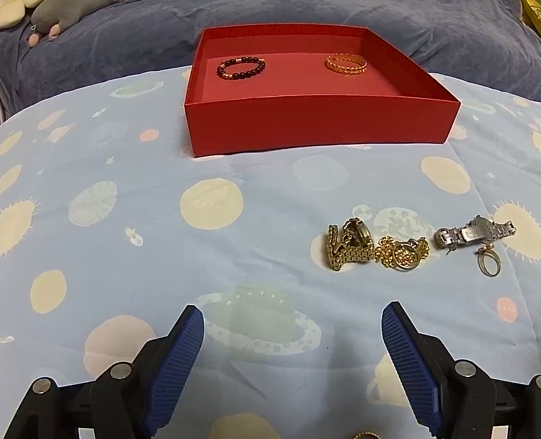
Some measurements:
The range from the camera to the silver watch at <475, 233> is 0.180 m.
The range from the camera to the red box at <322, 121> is 0.227 m.
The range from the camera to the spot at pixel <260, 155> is 0.240 m.
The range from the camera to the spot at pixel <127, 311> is 0.156 m.
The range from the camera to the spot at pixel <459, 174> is 0.232 m.
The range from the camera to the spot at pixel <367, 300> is 0.160 m.
